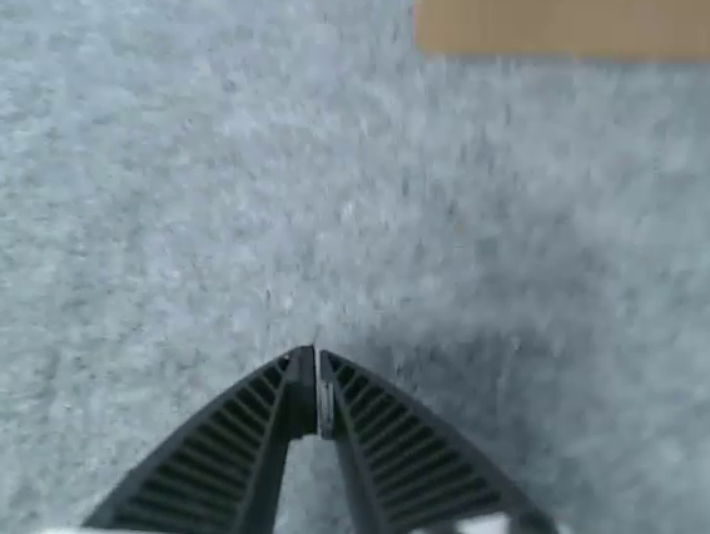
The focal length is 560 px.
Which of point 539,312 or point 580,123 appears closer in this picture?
point 539,312

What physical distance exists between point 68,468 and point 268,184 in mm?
114

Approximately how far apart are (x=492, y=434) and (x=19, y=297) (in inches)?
6.39

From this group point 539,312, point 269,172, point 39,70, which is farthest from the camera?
point 39,70

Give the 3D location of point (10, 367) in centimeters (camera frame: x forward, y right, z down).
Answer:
(18.2, -11.1, 3.2)

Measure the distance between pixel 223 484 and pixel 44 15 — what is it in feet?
0.829

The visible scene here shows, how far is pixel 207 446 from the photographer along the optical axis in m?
0.095

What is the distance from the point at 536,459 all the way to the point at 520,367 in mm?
28

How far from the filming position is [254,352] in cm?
18.4

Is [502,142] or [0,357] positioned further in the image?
[502,142]

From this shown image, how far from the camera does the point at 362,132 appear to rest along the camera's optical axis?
22.5 centimetres

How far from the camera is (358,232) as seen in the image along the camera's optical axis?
0.204 m

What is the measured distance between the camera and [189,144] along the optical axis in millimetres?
221

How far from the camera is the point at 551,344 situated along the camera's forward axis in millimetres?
185

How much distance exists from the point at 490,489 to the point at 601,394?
4.38 inches

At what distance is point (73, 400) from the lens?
177 millimetres

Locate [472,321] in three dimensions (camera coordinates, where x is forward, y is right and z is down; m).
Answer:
(0.189, 0.039, 0.018)

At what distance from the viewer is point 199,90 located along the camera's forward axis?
23.4 cm

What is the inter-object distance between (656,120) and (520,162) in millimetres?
61

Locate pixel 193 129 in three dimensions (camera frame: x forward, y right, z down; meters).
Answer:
(0.225, -0.064, -0.055)

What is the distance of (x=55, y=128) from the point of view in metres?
0.225

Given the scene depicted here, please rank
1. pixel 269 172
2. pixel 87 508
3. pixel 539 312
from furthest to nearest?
pixel 269 172
pixel 539 312
pixel 87 508

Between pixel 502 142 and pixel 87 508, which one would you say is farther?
pixel 502 142
